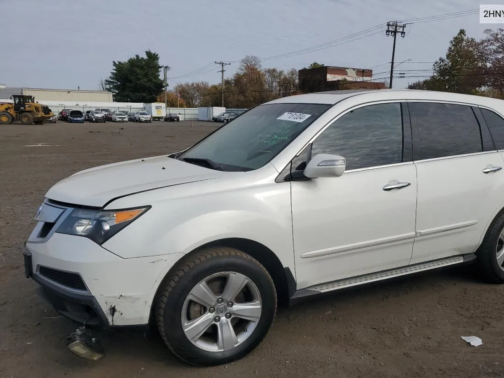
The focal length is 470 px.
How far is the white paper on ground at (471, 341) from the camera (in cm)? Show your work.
Edge pixels: (461, 336), (482, 344)
True size ≈ 17.0 cm
Size in pixels = √((482 − 461)² + (344 − 336)²) = 22 px
Distance = focal length × true size / size in pixels = 470 × 17.0 / 22 = 363.2 cm
